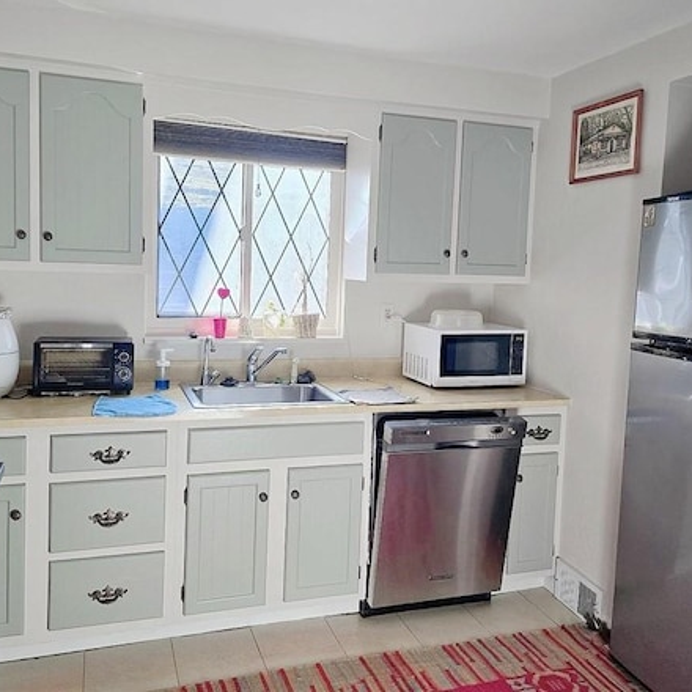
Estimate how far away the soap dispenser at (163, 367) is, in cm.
284.4
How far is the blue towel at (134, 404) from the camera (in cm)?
242.6
